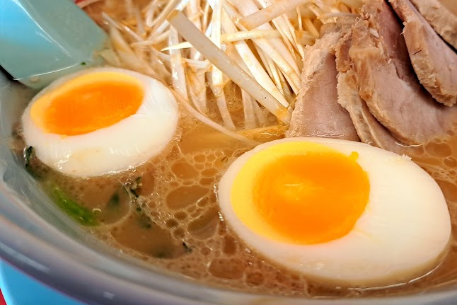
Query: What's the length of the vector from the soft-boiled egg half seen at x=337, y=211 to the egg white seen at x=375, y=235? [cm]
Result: 1.0 centimeters.
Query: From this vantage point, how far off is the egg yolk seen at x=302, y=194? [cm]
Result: 13.1 centimeters.
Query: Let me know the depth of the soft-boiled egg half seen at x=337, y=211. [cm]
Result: 12.8 centimeters.
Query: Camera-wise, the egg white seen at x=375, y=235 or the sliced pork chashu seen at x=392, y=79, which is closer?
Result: The egg white.
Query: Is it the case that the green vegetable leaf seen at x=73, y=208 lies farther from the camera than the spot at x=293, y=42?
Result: No.
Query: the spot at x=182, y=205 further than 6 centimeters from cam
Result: Yes.
